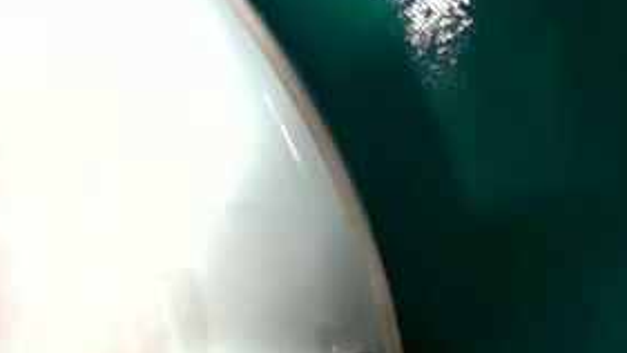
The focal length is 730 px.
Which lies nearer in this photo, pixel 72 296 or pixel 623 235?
pixel 623 235

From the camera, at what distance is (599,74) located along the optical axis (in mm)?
81

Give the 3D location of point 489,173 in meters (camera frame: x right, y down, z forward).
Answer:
(0.022, 0.000, 0.088)

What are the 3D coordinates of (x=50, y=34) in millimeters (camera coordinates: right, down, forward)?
(-34, -19, 99)

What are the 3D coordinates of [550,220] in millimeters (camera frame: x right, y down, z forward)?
(29, 5, 88)

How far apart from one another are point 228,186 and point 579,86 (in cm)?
4.6

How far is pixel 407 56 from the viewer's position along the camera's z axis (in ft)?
0.287

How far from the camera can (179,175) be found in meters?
0.099

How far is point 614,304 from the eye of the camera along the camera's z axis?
88 mm

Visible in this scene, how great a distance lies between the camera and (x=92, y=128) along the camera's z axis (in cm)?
10.1

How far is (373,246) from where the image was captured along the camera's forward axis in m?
0.093

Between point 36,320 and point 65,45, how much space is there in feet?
0.137

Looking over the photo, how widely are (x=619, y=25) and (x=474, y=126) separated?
0.021 meters

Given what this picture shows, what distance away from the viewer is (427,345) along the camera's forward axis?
0.320 feet

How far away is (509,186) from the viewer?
88 mm

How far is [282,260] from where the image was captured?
0.096 metres

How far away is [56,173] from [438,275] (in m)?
0.054

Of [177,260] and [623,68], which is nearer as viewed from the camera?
[623,68]

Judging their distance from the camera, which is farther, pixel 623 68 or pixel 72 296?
pixel 72 296

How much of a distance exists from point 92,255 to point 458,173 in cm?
5.3
